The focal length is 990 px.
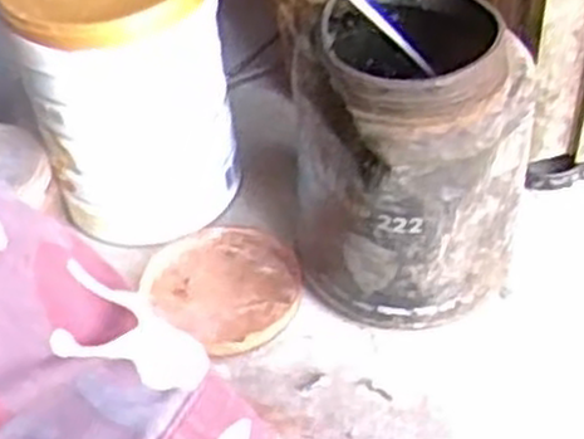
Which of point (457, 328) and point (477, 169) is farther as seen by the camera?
point (457, 328)

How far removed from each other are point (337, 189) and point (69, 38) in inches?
6.74

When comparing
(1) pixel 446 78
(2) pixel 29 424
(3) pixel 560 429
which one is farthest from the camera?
(3) pixel 560 429

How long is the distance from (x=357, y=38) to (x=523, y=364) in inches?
8.62

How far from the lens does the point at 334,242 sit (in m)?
0.570

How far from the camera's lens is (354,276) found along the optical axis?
0.571 m

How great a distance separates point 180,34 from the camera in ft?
1.900

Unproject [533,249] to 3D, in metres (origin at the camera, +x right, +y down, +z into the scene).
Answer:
(0.153, 0.019, 0.625)

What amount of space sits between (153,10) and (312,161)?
0.401 ft

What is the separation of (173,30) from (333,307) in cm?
19.1

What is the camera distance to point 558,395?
1.837 feet

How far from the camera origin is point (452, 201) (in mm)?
518

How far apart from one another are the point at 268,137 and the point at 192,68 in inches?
5.14

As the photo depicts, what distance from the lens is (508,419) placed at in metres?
0.552

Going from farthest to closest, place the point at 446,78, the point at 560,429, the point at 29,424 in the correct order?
the point at 560,429, the point at 446,78, the point at 29,424

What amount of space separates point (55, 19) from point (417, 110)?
0.213 m

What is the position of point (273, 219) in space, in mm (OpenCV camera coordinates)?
(-13, 0, 676)

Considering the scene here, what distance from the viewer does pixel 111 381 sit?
24.6 centimetres

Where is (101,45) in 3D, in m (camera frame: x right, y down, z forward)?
(-0.106, -0.097, 0.550)

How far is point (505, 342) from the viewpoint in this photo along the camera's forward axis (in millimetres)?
586

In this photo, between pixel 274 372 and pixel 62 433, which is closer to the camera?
pixel 62 433

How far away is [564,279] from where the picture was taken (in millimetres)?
606

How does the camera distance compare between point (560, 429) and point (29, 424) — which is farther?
point (560, 429)
